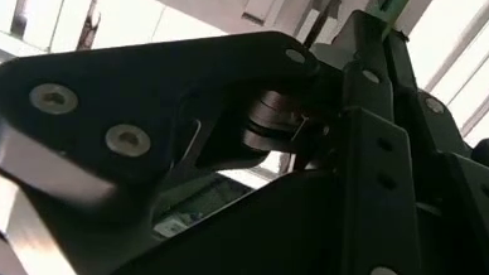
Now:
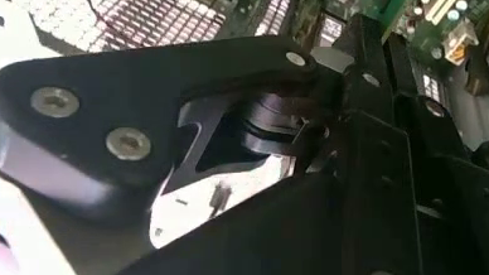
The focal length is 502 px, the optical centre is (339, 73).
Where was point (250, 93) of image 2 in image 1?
on the gripper
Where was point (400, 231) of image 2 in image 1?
on the gripper
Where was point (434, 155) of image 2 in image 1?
on the gripper
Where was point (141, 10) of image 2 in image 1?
out of view
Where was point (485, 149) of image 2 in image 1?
on the gripper
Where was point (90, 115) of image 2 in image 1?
on the gripper
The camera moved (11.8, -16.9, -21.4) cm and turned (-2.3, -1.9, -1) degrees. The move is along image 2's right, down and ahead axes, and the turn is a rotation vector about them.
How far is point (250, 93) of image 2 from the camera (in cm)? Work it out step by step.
Same point in image 1: it moves with the camera, so can't triangulate
Depth ≈ 10.5 cm
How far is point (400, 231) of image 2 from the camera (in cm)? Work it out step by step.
Same point in image 1: it moves with the camera, so can't triangulate
Depth ≈ 7.7 cm
